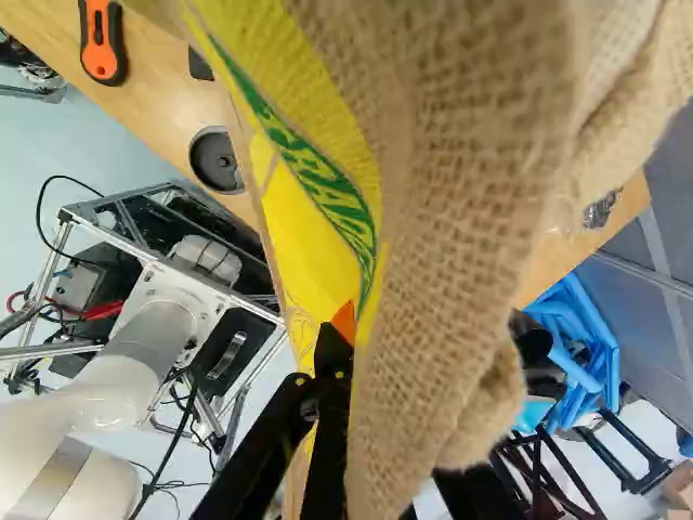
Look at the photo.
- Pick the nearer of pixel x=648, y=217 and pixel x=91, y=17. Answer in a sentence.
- It's pixel x=91, y=17.
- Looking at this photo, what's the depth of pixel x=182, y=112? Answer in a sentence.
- I'd say 33.4 cm.
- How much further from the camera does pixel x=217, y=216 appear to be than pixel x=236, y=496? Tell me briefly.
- Just about 88.7 cm.
